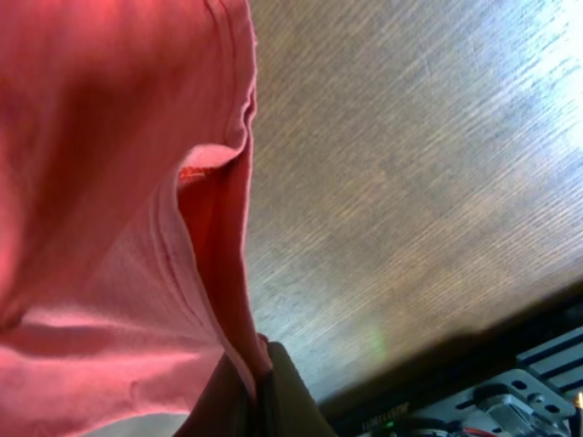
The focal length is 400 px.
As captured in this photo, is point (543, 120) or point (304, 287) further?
point (304, 287)

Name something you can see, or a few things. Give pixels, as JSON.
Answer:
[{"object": "hem", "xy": [221, 231]}]

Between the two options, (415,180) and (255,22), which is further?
(415,180)

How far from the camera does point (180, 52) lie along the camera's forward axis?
16.8 centimetres

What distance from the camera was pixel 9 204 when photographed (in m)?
0.21

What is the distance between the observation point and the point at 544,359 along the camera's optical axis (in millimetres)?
255

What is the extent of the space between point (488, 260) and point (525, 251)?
0.02m

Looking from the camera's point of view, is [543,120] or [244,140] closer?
[244,140]

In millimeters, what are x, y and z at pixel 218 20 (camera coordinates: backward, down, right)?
(-161, -83, -31)

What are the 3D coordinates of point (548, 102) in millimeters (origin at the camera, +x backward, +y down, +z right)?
(-182, -51, 112)

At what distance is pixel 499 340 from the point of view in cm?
26.9

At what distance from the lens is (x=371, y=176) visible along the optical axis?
20.6 cm

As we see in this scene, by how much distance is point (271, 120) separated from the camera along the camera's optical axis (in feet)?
0.62

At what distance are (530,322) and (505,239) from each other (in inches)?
2.81

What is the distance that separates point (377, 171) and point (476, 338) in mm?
149

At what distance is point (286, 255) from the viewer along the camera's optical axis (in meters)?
0.24

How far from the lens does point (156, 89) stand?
17.5 centimetres

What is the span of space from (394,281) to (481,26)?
14.3 centimetres
